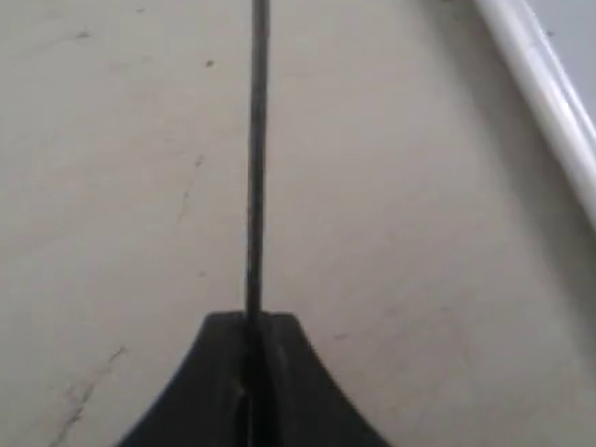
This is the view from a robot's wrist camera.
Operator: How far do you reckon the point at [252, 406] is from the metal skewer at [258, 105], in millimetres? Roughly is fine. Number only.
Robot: 142
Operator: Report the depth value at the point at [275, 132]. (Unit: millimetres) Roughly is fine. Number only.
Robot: 231
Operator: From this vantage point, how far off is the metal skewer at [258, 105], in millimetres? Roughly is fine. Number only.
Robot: 232
